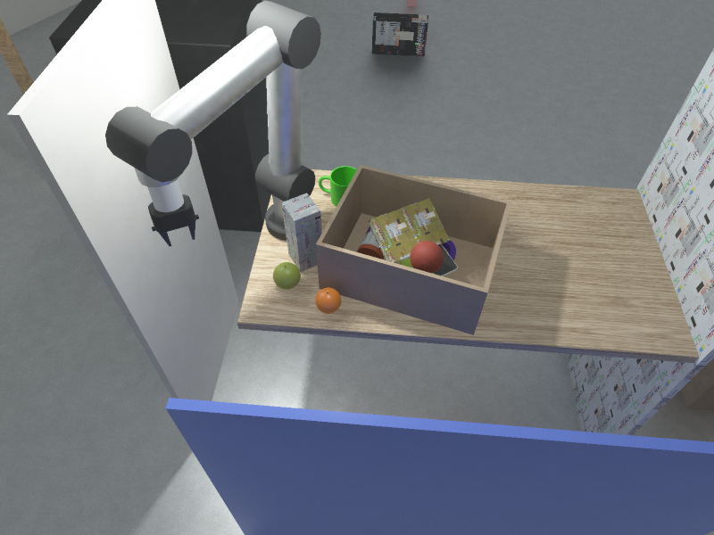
Depth-wise, the book located at (407, 229) exceeds the spot at (601, 450) by 1.4 ft.
Looking through the camera, the box located at (302, 230) is about 4.2 ft away.
Between the spot at (54, 530) and the spot at (433, 200), the lens is nearest to the spot at (433, 200).
In terms of distance to the camera, between the spot at (348, 390) and the spot at (491, 202) the larger belongs to the spot at (348, 390).
Comparing the spot at (78, 456) and the spot at (437, 267), the smaller distance from the camera belongs to the spot at (437, 267).
The box located at (302, 230) lies at a distance from the book located at (407, 229) of about 0.8 ft.
Going straight from the spot at (433, 200) to the spot at (54, 530) covers 5.1 ft.
